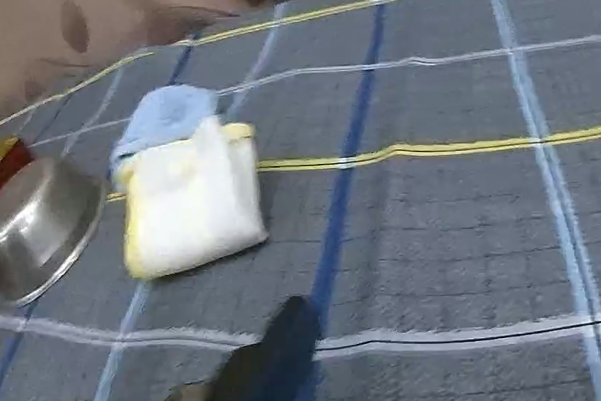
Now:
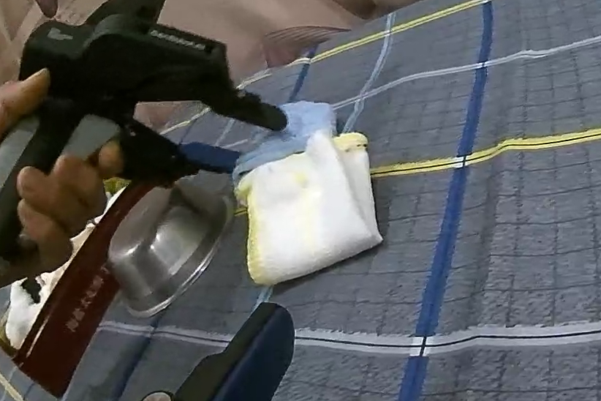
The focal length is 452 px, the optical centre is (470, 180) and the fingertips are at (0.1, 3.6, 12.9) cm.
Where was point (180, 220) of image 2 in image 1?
[53, 203]
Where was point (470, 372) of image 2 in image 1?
[367, 377]
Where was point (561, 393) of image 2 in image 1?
[460, 397]
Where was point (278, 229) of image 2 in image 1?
[160, 219]
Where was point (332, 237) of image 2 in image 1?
[217, 231]
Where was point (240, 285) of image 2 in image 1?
[112, 278]
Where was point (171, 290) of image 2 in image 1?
[42, 279]
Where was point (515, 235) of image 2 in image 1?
[405, 241]
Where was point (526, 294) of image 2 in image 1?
[418, 300]
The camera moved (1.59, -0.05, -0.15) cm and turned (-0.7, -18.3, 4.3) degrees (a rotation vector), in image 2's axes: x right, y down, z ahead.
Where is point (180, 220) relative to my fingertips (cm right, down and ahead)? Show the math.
In image 1: (53, 203)
Lens distortion: too large to triangulate
Depth ~ 26.9 cm
Right of the camera ~ -20.3 cm
Down from the camera ~ 2.8 cm
Offset = (right, down, depth) - fingertips = (-20.3, 2.8, 26.9) - (0.1, 3.6, 12.9) = (-20.4, -0.8, 14.0) cm
Between the fingers? no
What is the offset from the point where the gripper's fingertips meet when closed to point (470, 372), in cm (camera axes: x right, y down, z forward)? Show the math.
In image 1: (367, 377)
Lens distortion: too large to triangulate
Depth ~ 14.8 cm
Right of the camera ~ 0.0 cm
Down from the camera ~ 6.7 cm
Offset = (right, down, depth) - fingertips = (0.0, 6.7, 14.8) - (0.1, 3.6, 12.9) = (-0.1, 3.1, 1.9) cm
Between the fingers? no
